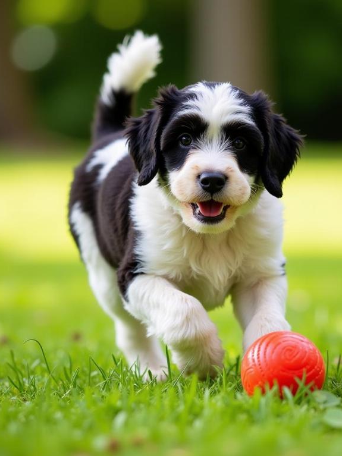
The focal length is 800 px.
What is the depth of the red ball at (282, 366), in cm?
330.1
